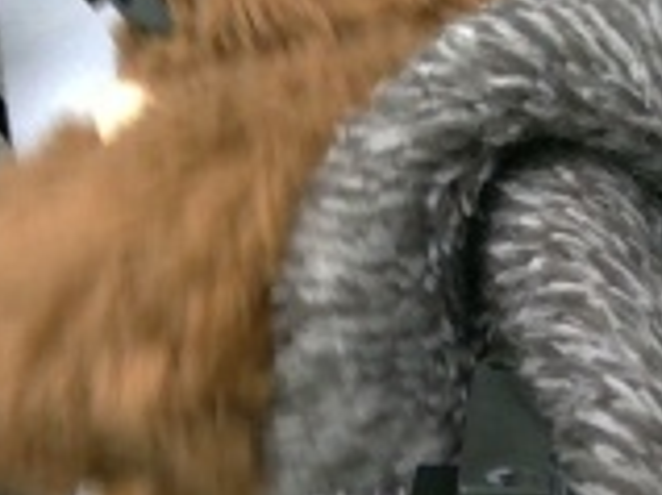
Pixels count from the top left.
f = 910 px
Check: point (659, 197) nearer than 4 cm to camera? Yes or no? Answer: no
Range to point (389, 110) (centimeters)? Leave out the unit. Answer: 9.9
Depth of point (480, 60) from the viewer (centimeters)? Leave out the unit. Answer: 9.4
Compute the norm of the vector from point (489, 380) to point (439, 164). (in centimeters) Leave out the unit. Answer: 2.3
